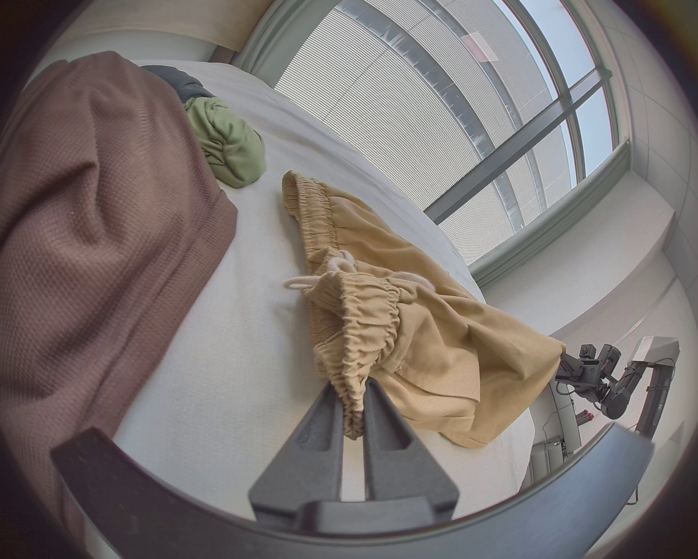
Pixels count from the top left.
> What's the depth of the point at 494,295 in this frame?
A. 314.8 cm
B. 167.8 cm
B.
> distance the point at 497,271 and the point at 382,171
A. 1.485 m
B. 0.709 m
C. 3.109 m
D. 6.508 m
A.
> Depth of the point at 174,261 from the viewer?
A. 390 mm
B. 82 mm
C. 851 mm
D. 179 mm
B.
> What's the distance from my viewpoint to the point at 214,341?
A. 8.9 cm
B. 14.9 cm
A.
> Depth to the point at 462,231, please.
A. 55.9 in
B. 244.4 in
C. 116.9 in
A.
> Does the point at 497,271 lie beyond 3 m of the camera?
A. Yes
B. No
B.
